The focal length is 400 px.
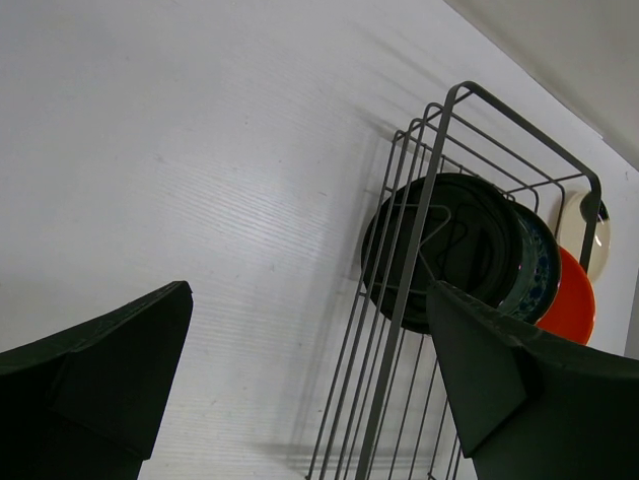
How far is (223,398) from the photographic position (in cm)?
34.3

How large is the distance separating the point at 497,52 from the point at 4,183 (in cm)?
55.1

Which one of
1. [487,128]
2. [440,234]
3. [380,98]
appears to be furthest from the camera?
[487,128]

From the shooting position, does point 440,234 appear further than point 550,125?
No

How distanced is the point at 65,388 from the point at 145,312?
0.118ft

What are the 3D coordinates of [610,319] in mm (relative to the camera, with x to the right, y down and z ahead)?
(513, 140, 688)

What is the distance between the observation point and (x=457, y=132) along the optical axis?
0.482 metres

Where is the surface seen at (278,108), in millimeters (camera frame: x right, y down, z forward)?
(-38, -120, 364)

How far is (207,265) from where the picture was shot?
0.334 m

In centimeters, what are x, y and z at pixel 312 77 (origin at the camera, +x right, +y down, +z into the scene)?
(-0.6, -15.5, 38.1)

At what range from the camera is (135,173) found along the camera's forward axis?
305mm

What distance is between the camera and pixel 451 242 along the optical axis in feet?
1.165

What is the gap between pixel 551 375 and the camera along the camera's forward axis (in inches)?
2.62

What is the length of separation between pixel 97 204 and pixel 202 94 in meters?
0.121

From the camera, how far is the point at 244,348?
0.352m

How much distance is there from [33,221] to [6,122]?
0.068 meters

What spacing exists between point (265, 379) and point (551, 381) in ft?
1.071

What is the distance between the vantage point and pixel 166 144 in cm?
31.6

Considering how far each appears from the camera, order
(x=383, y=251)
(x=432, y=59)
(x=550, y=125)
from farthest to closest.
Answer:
(x=550, y=125)
(x=432, y=59)
(x=383, y=251)

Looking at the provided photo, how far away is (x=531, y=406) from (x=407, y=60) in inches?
17.22

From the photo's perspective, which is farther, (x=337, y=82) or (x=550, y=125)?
(x=550, y=125)

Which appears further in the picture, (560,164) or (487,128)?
(560,164)

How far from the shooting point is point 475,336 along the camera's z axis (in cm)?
9.9
